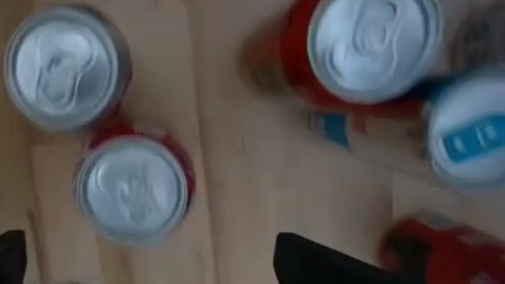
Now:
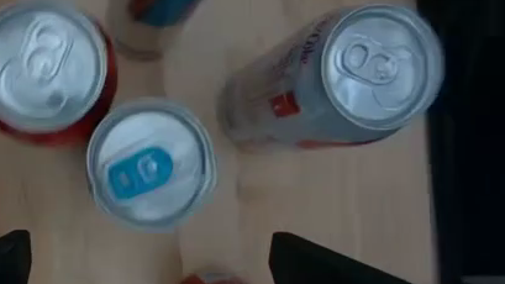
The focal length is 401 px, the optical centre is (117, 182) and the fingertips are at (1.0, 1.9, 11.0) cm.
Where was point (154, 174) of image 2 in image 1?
[492, 139]
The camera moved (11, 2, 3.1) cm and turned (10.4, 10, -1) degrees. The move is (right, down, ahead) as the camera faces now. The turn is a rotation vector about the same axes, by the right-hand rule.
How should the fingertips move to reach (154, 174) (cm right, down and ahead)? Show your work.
Match in image 1: (492, 139)
Lens distortion: small
Corrected for the turn = (492, 139) rotated by (-10.4, -10, 1) degrees = (378, 218)
Disparity in x = 378 - 154 = 224 px
Pixels from centre = 378 - 117 = 261 px
Depth = (focal length * move right - pixels from centre * move ahead) / disparity = (401 * 11 - 261 * 3.1) / 224 = (4411 - 809.1) / 224 = 3601.9 / 224 = 16.1 cm
Right of the camera = (x - centre x) * depth / focal length = (154 - 117) * 16.1 / 401 = 1.5 cm
Down from the camera = (y - centre y) * depth / focal length = (174 - 182) * 16.1 / 401 = -0.3 cm
From the fingertips = (right, down, depth) - fingertips = (1.5, -0.3, 16.1) - (1.0, 1.9, 11.0) = (0.5, -2.2, 5.1) cm
Between the fingers? no
